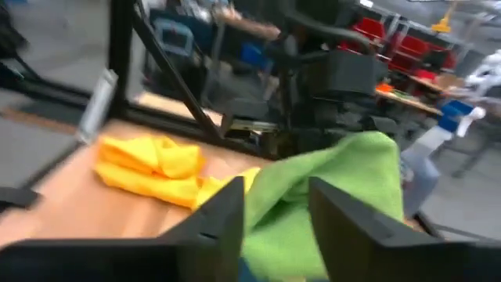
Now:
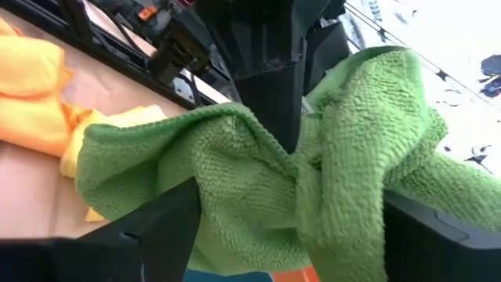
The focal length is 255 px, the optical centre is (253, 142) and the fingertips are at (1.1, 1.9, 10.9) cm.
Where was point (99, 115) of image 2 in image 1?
[215, 181]
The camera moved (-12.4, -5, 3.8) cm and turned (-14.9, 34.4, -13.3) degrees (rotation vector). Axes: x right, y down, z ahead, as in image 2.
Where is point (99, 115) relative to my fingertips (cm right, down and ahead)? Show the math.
In image 1: (215, 181)
Lens distortion: small
With the camera's turn undone = (215, 181) rotated by (14.9, -34.4, 13.3) degrees = (14, 78)
Parallax in x = 14 − 99 = -85 px
Pixels from centre = 14 − 253 = -239 px
Depth = (focal length × move right − pixels from centre × move ahead) / parallax = (255 × (-12.4) − (-239) × 3.8) / (-85) = (-3162 − (-908.2)) / (-85) = -2253.8 / (-85) = 26.5 cm
Right of the camera ≈ -16.2 cm
Down from the camera ≈ -2.8 cm
From the fingertips = (right, down, depth) − fingertips = (-16.2, -2.8, 26.5) − (1.1, 1.9, 10.9) = (-17.3, -4.7, 15.6) cm
Would the fingertips close on that exact spot? no
